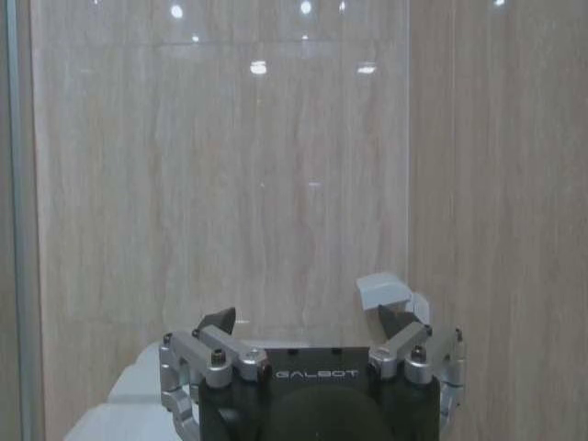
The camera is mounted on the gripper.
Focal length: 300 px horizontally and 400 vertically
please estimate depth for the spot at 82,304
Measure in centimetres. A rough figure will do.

~82 centimetres

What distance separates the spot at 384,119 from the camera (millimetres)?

~761 millimetres

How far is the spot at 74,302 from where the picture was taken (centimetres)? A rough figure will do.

~82 centimetres

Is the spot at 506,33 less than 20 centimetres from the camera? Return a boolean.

false

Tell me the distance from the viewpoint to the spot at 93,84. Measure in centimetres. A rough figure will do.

~82 centimetres

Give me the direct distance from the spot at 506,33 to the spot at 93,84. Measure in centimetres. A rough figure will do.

~96 centimetres

